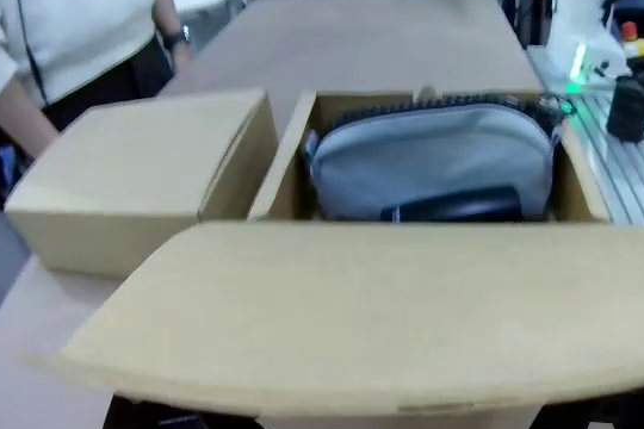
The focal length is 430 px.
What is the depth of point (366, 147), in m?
0.348
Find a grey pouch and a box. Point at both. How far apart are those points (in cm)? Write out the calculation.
Grey pouch: at (385, 157), depth ≈ 34.9 cm
Box: at (141, 169), depth ≈ 32.6 cm
Gap in the image plane ≈ 20.4 cm
Depth gap = 34.9 - 32.6 = 2.3 cm
Distance = √(gap in the image plane² + depth gap²) = √(20.4² + 2.3²) = 20.5 cm
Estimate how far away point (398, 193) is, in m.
0.355
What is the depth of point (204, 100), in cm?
40.6
